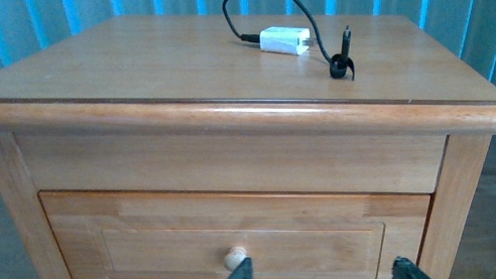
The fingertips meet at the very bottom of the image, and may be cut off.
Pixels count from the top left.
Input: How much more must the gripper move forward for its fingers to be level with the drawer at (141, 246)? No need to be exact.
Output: ~24 centimeters
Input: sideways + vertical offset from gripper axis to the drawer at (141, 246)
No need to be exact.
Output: left: 15 centimeters / down: 19 centimeters
